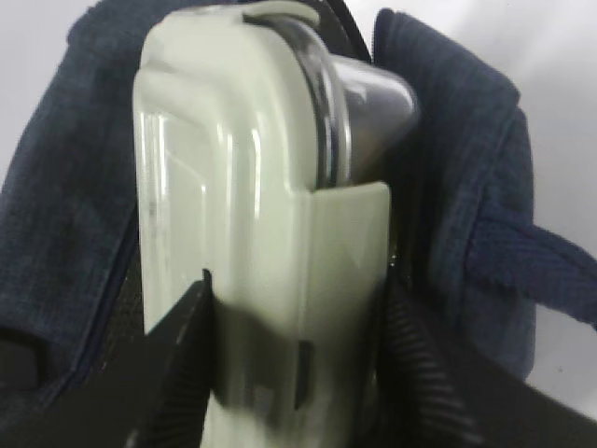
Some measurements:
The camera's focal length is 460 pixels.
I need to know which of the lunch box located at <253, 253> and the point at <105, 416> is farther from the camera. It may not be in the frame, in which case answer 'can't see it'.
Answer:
The lunch box located at <253, 253>
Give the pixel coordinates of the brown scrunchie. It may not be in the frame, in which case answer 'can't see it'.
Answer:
can't see it
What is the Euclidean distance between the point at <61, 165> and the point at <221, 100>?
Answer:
Around 3.9 inches
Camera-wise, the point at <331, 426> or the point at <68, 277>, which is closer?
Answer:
The point at <331, 426>
